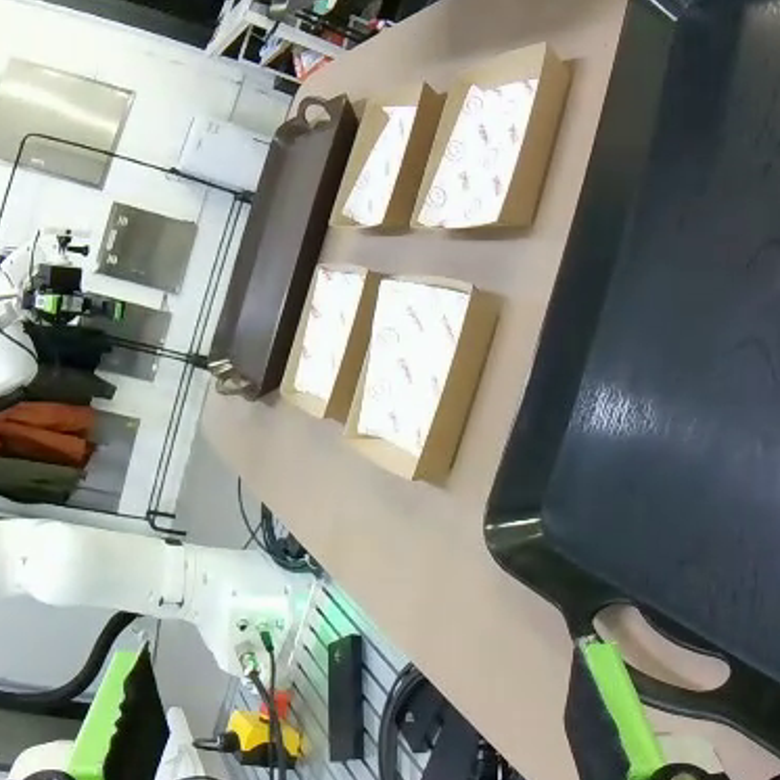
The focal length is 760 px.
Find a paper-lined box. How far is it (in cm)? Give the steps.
Pixel: (329, 352)
Endpoints: (311, 412), (353, 268)
Span in pixels = sqrt((353 - 311)^2 + (412 - 268)^2) = 150 px
Actual span ≈ 14.7 cm
Depth = focal length * actual span / span in pixels = 760 * 14.7 / 150 = 74.5 cm
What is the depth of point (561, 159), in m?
0.488
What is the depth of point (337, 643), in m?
0.919
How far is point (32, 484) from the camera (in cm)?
402.9
